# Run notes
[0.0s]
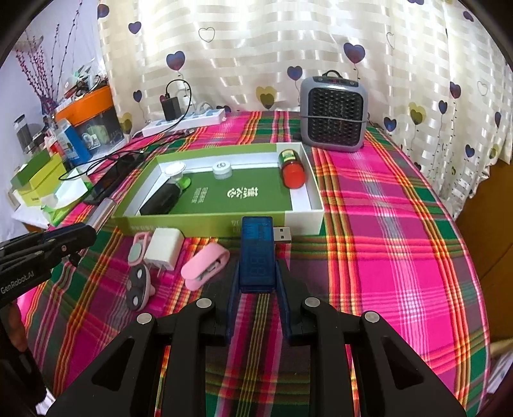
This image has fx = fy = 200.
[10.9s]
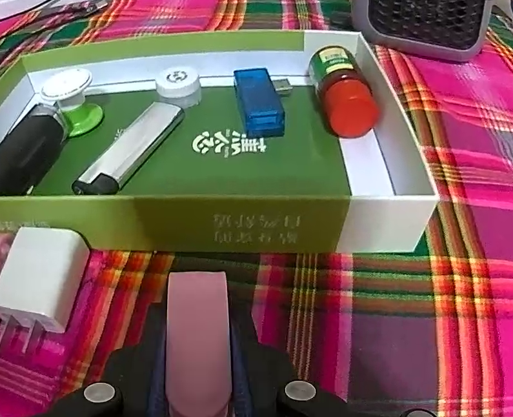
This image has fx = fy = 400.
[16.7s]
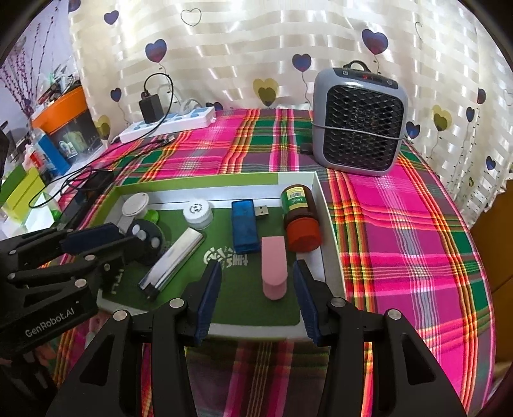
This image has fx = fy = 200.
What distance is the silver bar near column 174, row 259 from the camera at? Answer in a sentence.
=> The silver bar near column 174, row 259 lies at roughly 15.9 centimetres from the camera.
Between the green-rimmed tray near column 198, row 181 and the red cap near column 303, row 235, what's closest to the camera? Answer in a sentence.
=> Measured from the camera, the closer of the green-rimmed tray near column 198, row 181 and the red cap near column 303, row 235 is the red cap.
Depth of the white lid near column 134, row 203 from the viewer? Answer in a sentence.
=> The distance from the camera to the white lid near column 134, row 203 is 18.1 centimetres.
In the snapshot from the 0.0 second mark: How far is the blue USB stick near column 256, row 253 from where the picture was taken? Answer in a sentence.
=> From the look of it, the blue USB stick near column 256, row 253 is 12.2 centimetres from the camera.
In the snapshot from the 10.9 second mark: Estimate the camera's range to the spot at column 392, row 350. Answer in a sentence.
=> The spot at column 392, row 350 lies at roughly 14.0 centimetres from the camera.
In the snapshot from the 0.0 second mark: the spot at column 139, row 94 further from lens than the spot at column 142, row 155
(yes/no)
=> Yes
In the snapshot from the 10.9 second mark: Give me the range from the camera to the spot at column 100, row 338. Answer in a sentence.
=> In camera coordinates, the spot at column 100, row 338 has a depth of 14.2 centimetres.
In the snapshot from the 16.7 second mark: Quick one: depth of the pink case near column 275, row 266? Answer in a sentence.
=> From where the picture was taken, the pink case near column 275, row 266 is about 13.4 centimetres away.
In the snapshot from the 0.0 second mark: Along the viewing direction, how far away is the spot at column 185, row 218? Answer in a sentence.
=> The distance from the camera to the spot at column 185, row 218 comes out to 18.7 centimetres.
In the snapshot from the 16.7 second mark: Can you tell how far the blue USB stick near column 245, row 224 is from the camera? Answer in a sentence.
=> Along the camera's viewing axis, the blue USB stick near column 245, row 224 is 17.2 centimetres out.
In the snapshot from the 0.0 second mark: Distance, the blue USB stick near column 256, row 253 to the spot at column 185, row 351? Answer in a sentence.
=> distance from the blue USB stick near column 256, row 253 to the spot at column 185, row 351 is roughly 7.8 centimetres
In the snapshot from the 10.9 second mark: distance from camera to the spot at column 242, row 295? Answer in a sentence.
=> The photo places the spot at column 242, row 295 at a depth of 15.5 centimetres.
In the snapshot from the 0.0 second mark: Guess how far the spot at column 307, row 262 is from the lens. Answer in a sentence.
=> From the look of it, the spot at column 307, row 262 is 17.7 centimetres from the camera.
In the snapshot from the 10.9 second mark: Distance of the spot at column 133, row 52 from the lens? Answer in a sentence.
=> The spot at column 133, row 52 appears at a camera distance of 24.4 centimetres.
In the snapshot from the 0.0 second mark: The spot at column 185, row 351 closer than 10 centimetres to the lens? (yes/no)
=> Yes
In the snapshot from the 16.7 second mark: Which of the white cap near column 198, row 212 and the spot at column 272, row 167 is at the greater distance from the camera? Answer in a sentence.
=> In terms of distance to the camera, between the white cap near column 198, row 212 and the spot at column 272, row 167 the larger belongs to the spot at column 272, row 167.
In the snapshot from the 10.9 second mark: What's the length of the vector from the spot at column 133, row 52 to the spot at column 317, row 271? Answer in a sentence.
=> distance from the spot at column 133, row 52 to the spot at column 317, row 271 is roughly 18.8 centimetres
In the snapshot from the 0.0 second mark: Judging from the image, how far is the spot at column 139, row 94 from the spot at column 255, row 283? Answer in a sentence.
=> The spot at column 139, row 94 and the spot at column 255, row 283 sit about 71.3 centimetres from each other.
